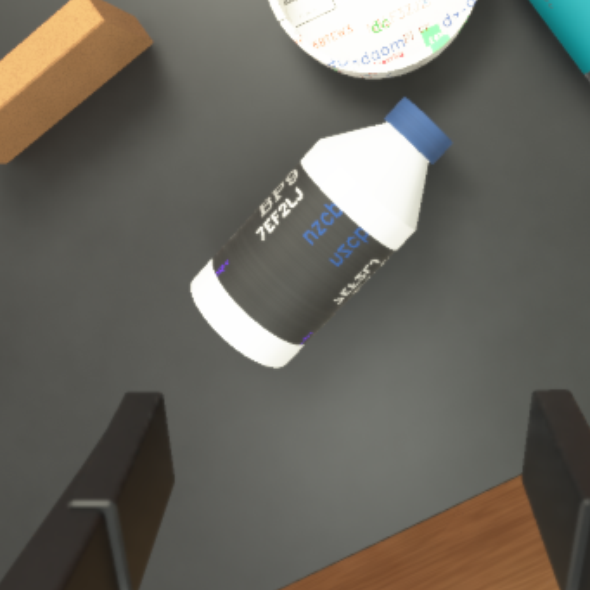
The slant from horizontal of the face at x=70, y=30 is 0°.
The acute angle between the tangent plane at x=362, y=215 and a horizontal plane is 15°.
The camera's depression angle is 74°.
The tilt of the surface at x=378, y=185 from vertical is 56°.
